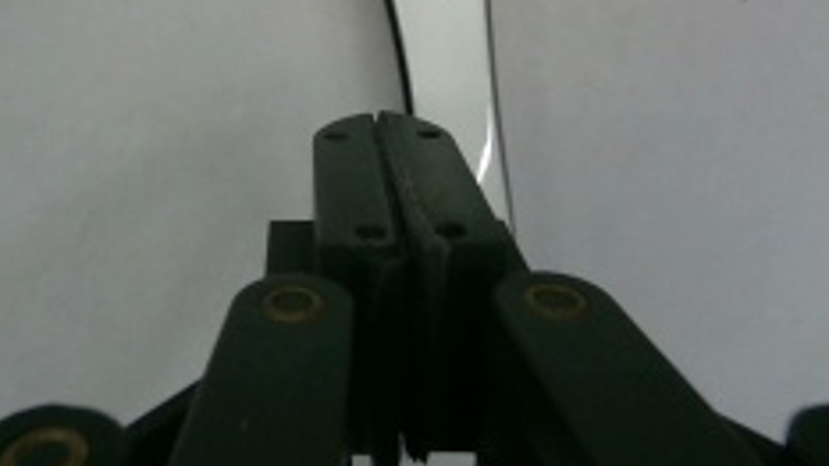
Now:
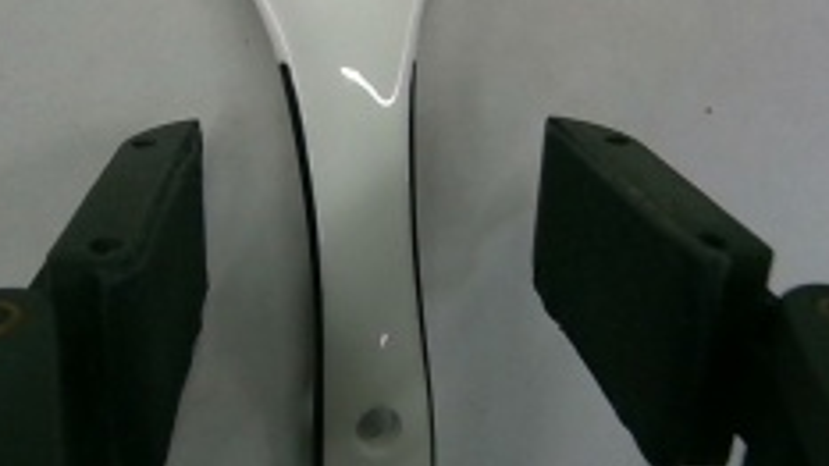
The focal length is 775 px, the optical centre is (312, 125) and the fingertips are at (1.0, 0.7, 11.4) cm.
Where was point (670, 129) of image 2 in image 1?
[709, 15]
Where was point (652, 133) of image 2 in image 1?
[693, 19]
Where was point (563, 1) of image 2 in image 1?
out of view
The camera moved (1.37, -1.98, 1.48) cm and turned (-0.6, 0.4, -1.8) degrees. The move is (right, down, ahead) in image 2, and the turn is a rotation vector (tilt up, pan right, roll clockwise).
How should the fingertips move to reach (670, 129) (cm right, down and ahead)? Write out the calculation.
Match in image 1: (709, 15)
Lens distortion: small
Without the rotation = (709, 15) rotated by (0.6, -0.4, 1.8) degrees = (706, 20)
Parallax in y = 20 - 129 = -109 px
Pixels from centre = 20 - 125 = -105 px
Depth = (focal length × move down - pixels from centre × move ahead) / parallax = (775 × (-1.98) - (-105) × 1.48) / (-109) = (-1534.5 - (-155.4)) / (-109) = -1379.1 / (-109) = 12.7 cm
Right of the camera = (x - centre x) × depth / focal length = (670 - 312) × 12.7 / 775 = 5.9 cm
Down from the camera = (y - centre y) × depth / focal length = (129 - 125) × 12.7 / 775 = 0.1 cm
From the fingertips = (right, down, depth) - fingertips = (5.9, 0.1, 12.7) - (1.0, 0.7, 11.4) = (4.9, -0.6, 1.3) cm
Between the fingers? maybe
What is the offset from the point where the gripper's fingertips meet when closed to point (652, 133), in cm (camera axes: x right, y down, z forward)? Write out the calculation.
Match in image 1: (693, 19)
Lens distortion: small
Without the rotation = (693, 19) rotated by (0.6, -0.4, 1.8) degrees = (690, 23)
Parallax in y = 23 - 133 = -110 px
Pixels from centre = 23 - 125 = -102 px
Depth = (focal length × move down - pixels from centre × move ahead) / parallax = (775 × (-1.98) - (-102) × 1.48) / (-110) = (-1534.5 - (-150.96)) / (-110) = -1383.54 / (-110) = 12.6 cm
Right of the camera = (x - centre x) × depth / focal length = (652 - 312) × 12.6 / 775 = 5.5 cm
Down from the camera = (y - centre y) × depth / focal length = (133 - 125) × 12.6 / 775 = 0.1 cm
From the fingertips = (right, down, depth) - fingertips = (5.5, 0.1, 12.6) - (1.0, 0.7, 11.4) = (4.5, -0.6, 1.2) cm
Between the fingers? maybe
